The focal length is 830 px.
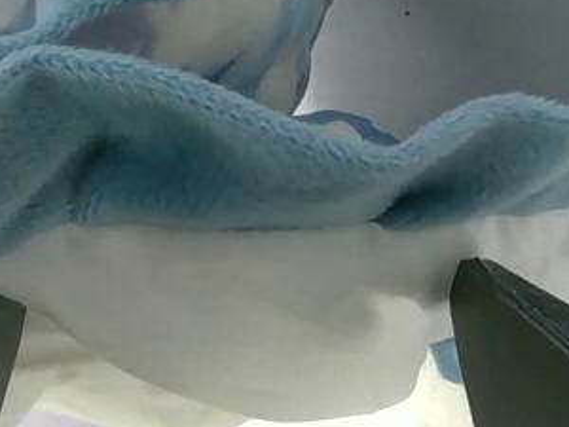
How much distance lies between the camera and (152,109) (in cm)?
10.7

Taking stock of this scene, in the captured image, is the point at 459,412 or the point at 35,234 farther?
the point at 459,412

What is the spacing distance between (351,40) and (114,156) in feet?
0.891

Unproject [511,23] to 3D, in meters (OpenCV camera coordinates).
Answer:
(0.072, -0.061, 0.263)

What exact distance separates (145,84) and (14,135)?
18 mm

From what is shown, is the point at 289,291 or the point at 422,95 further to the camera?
the point at 422,95

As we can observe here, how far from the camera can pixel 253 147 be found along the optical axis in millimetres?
111

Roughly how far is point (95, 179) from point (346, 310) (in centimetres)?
5.0

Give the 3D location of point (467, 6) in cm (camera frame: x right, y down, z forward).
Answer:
(6.3, -7.2, 28.4)

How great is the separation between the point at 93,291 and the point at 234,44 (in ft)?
0.172

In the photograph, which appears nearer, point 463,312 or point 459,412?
point 463,312

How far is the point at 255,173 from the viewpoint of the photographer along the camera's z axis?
0.116 metres

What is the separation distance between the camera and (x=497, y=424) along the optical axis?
0.125 meters

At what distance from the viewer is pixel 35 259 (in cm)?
12.4

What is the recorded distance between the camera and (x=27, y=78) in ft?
0.328

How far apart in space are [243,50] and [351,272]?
0.047m

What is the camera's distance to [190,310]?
0.136m

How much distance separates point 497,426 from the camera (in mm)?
125

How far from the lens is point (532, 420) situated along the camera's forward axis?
0.363ft

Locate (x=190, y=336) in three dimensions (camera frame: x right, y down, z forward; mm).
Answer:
(-16, 21, 139)
